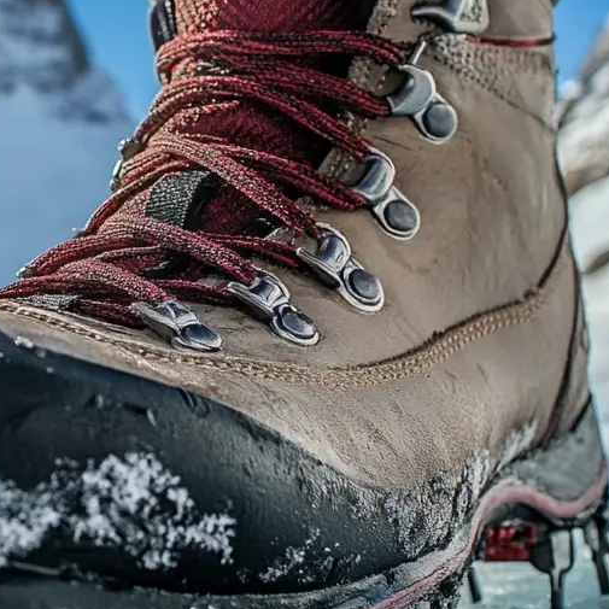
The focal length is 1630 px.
Q: Report the depth value at the leather boot upper. Answer in mm. Reply in plain English.
A: Depth: 524 mm.
